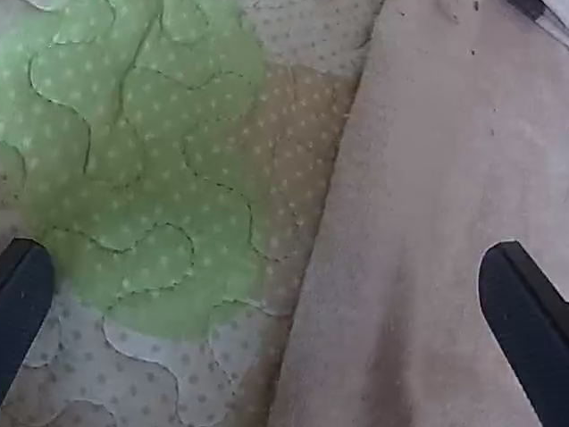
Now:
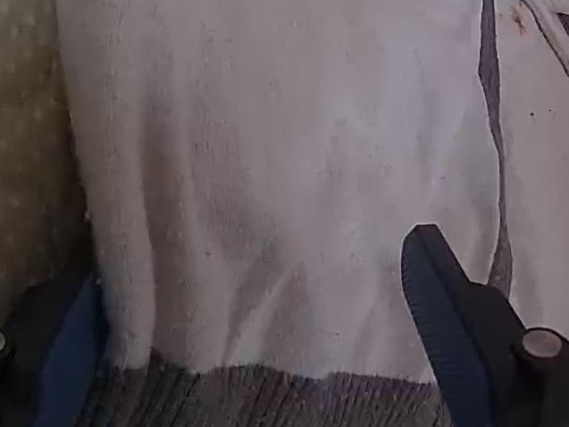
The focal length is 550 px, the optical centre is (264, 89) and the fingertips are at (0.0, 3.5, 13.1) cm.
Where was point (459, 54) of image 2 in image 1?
out of view
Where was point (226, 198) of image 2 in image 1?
[461, 414]
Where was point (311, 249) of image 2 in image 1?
out of view
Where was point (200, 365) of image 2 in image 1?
out of view
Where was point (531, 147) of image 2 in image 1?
out of view
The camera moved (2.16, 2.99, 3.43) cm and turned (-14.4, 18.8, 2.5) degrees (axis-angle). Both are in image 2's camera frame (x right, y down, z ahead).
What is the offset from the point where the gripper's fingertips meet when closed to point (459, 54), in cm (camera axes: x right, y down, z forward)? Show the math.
Same point in image 1: out of view, so can't triangulate
Estimated depth ~ 24.3 cm
Right of the camera ~ 9.0 cm
Down from the camera ~ -1.6 cm
From the fingertips = (right, down, depth) - fingertips = (9.0, -1.6, 24.3) - (0.0, 3.5, 13.1) = (9.0, -5.1, 11.2) cm
Between the fingers? no
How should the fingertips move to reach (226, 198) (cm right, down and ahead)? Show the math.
Same point in image 1: (461, 414)
Lens distortion: too large to triangulate
Estimated depth ~ 13.5 cm
Right of the camera = (x - centre x) * depth / focal length = (226 - 264) * 13.5 / 550 = -0.9 cm
Down from the camera = (y - centre y) * depth / focal length = (198 - 89) * 13.5 / 550 = 2.7 cm
From the fingertips = (right, down, depth) - fingertips = (-0.9, 2.7, 13.5) - (0.0, 3.5, 13.1) = (-0.9, -0.8, 0.4) cm
Between the fingers? maybe
